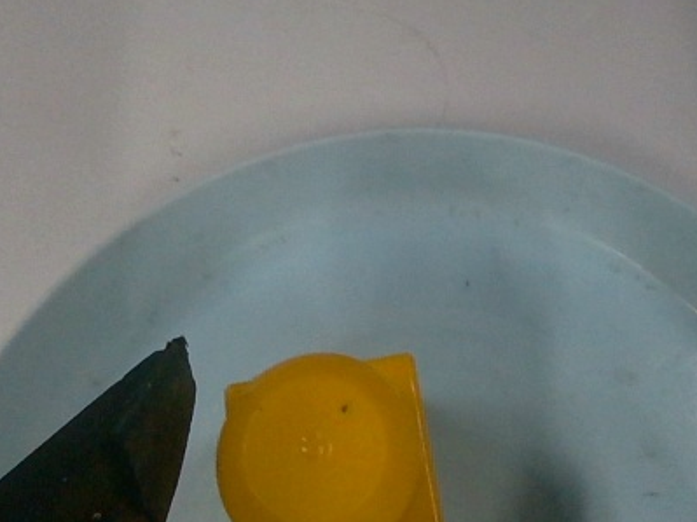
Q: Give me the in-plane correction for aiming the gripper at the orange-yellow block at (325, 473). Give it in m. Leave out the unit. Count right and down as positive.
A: [-0.020, 0.002]
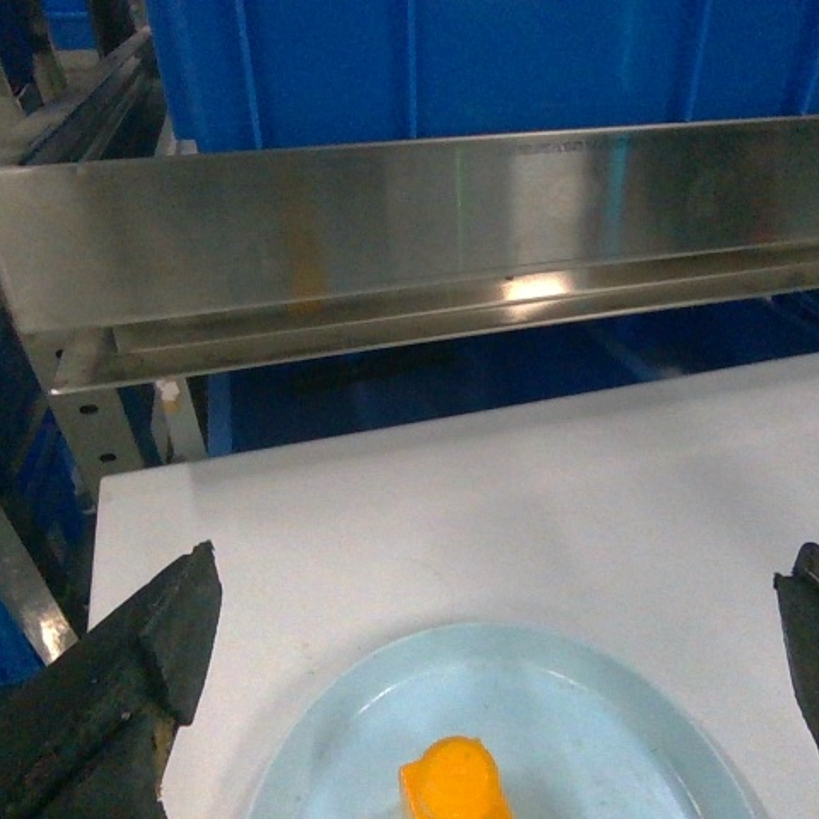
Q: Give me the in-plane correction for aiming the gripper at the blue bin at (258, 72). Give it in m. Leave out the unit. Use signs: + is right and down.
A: [-0.080, -0.053]
